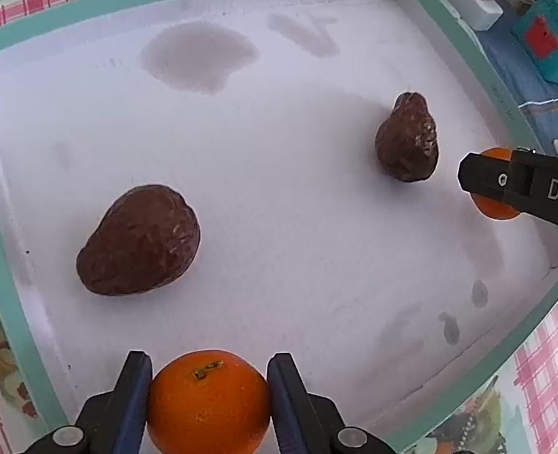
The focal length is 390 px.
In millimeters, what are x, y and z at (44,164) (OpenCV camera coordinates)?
(-98, -28, 143)

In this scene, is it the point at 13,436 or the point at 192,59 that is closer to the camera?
the point at 13,436

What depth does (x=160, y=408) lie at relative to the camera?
0.296 ft

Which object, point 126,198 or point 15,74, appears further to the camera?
point 15,74

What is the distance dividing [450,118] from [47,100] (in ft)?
0.750

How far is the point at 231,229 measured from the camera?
6.26 inches

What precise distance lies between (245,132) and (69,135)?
0.260 ft

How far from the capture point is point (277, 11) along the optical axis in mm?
213

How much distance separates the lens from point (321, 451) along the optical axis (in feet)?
0.232

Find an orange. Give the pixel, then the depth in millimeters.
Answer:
(209, 410), 89 millimeters

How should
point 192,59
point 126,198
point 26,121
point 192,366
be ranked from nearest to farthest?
point 192,366 → point 126,198 → point 26,121 → point 192,59

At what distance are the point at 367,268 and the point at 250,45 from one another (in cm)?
13.0

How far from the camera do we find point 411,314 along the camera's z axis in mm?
175

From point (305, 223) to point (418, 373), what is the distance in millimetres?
88

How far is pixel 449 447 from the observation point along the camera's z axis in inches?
6.38

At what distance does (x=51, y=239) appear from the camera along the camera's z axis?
13.5 centimetres

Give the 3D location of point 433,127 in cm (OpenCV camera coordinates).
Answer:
(7.7, -4.9, 18.0)

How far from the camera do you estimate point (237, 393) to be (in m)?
0.094

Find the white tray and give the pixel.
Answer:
(326, 77)
